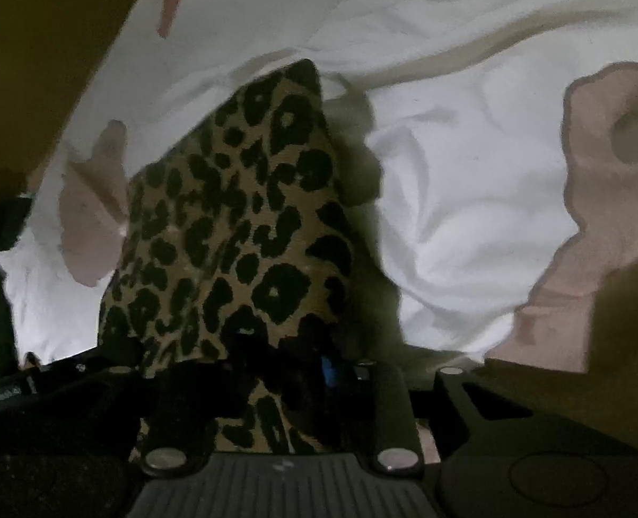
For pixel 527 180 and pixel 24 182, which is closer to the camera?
pixel 527 180

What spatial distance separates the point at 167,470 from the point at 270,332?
70 millimetres

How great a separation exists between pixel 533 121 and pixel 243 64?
0.18m

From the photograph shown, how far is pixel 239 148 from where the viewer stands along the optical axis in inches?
5.89

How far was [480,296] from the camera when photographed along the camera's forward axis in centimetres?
14.5

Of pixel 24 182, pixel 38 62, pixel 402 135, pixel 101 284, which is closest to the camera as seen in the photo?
pixel 402 135

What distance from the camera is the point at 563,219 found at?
12.6 cm

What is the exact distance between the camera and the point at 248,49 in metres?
0.23

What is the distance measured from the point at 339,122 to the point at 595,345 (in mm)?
150

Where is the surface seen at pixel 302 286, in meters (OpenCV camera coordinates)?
(-0.005, 0.008, 0.117)

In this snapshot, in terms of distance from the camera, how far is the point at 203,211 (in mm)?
170

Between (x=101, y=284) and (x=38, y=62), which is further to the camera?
(x=38, y=62)

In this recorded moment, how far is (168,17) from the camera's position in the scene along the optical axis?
0.31 meters

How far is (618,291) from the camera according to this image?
4.45 inches

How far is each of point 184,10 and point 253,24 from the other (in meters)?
0.11

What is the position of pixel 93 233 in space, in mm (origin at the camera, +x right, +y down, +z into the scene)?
(-220, -25, 347)

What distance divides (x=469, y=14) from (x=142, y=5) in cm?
38.1

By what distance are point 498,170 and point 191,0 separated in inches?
11.90

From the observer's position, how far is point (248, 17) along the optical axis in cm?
23.7

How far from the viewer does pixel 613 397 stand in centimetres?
10.9

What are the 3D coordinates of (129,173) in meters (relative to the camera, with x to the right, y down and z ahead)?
(-0.163, -0.074, 0.313)

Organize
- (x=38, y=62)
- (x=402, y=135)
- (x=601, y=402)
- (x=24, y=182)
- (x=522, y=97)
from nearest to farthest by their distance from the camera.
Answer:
(x=601, y=402) → (x=522, y=97) → (x=402, y=135) → (x=38, y=62) → (x=24, y=182)

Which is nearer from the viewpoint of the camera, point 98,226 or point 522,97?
point 522,97
